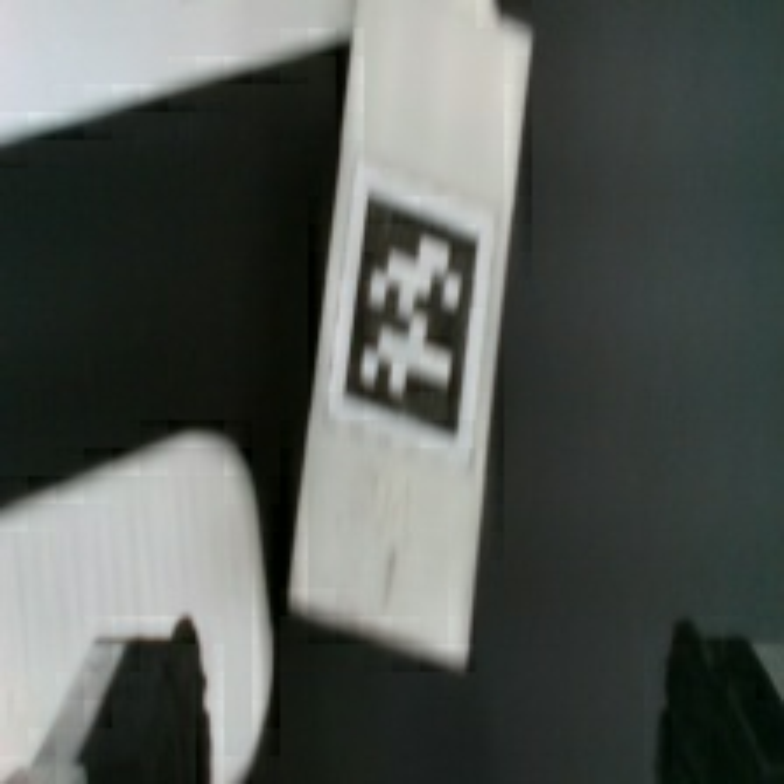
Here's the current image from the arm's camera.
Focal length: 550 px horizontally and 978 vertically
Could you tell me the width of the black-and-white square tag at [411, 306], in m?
Best guess: 0.024 meters.
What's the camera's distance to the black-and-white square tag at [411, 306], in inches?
Depth: 3.7 inches.
